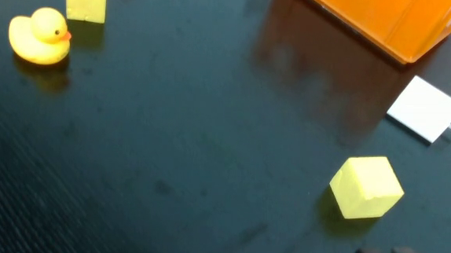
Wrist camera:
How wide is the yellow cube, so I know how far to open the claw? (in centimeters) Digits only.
5.0
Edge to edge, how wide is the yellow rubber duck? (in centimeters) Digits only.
4.8
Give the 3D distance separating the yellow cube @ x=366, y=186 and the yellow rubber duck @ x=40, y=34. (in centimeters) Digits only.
28.6
